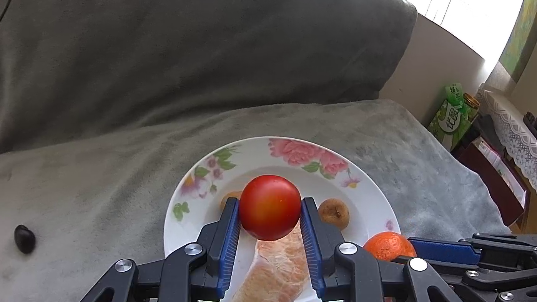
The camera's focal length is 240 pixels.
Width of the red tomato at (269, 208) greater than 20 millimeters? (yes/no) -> Yes
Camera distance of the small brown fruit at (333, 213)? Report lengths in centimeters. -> 17.7
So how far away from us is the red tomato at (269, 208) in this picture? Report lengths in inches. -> 4.1
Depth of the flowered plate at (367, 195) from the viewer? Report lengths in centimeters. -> 19.8
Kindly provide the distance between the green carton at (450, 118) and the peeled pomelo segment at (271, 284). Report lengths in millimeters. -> 724
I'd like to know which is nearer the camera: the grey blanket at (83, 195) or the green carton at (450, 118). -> grey blanket
